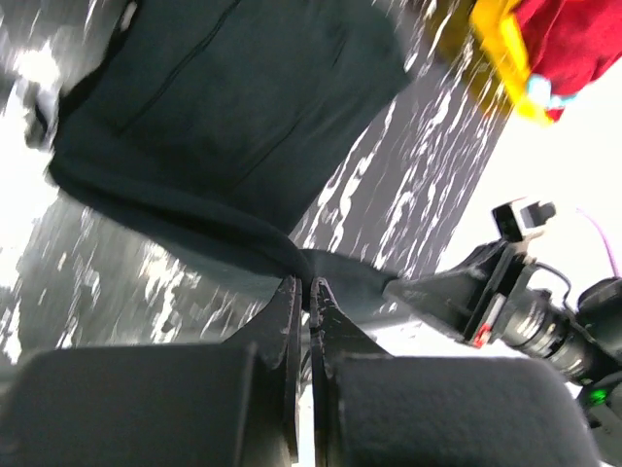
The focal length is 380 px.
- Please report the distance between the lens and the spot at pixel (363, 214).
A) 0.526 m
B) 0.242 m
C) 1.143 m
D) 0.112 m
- A
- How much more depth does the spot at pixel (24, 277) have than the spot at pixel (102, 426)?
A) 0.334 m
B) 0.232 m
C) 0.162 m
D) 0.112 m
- B
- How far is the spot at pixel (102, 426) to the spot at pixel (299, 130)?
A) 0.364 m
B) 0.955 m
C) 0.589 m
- A
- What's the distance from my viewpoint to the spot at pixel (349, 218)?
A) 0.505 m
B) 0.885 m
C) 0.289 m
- A
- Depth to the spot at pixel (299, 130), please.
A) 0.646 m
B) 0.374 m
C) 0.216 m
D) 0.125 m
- B
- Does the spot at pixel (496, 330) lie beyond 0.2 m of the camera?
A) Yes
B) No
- A
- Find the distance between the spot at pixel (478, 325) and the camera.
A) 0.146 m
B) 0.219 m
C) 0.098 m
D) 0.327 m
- D
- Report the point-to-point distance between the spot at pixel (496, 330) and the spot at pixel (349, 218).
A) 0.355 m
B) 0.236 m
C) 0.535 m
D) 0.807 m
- B
